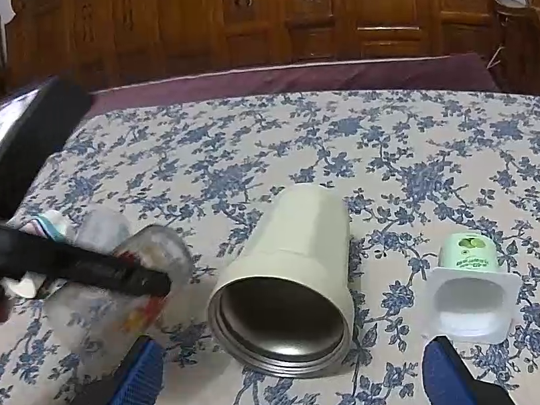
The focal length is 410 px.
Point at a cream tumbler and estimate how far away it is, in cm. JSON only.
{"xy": [281, 306], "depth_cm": 28.2}
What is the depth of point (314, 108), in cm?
63.0
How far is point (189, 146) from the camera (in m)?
0.590
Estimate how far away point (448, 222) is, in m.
0.374
